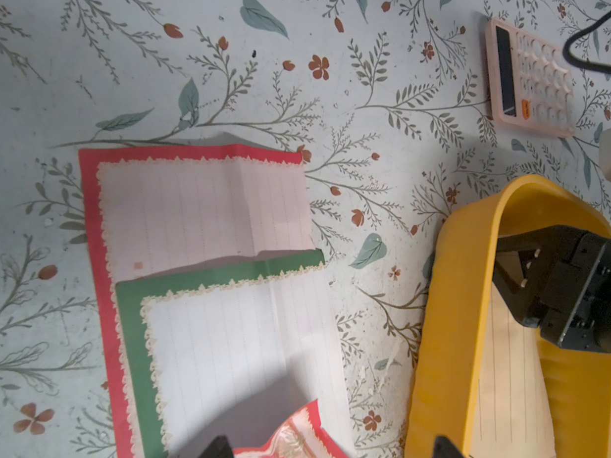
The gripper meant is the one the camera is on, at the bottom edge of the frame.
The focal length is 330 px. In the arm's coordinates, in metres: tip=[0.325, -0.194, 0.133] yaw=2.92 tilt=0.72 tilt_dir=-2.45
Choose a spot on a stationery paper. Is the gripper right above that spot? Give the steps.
Stationery paper: pixel (234, 337)
Going straight down, the gripper lands at: (239, 372)
Error right in the picture ~ -0.002 m
Error up in the picture ~ 0.019 m
Picture right, in the arm's axes = (cos(yaw), sin(yaw)) = (cos(2.92), sin(2.92)) = (-0.976, 0.220)
Picture up, in the arm's axes = (-sin(yaw), cos(yaw)) = (-0.220, -0.976)
Move = error right * picture right + error up * picture up = -0.002 * (-0.976, 0.220) + 0.019 * (-0.220, -0.976) = (-0.002, -0.019) m
Target = tip + move = (0.325, -0.194) + (-0.002, -0.019) = (0.323, -0.213) m
Length of the move = sqrt((-0.002)**2 + (-0.019)**2) = 0.019 m
Lined up (within 0.02 m)? 0.019 < 0.02, so yes
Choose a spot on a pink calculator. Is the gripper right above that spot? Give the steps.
Pink calculator: pixel (528, 85)
Going straight down, the gripper lands at: (239, 372)
Error right in the picture ~ 0.256 m
Error up in the picture ~ 0.222 m
Picture right, in the arm's axes = (cos(yaw), sin(yaw)) = (cos(2.92), sin(2.92)) = (-0.976, 0.220)
Picture up, in the arm's axes = (-sin(yaw), cos(yaw)) = (-0.220, -0.976)
Move = error right * picture right + error up * picture up = 0.256 * (-0.976, 0.220) + 0.222 * (-0.220, -0.976) = (-0.299, -0.160) m
Target = tip + move = (0.325, -0.194) + (-0.299, -0.160) = (0.026, -0.354) m
Length of the move = sqrt((-0.299)**2 + (-0.160)**2) = 0.339 m
Lined up (within 0.02 m)? 0.339 >= 0.02, so no
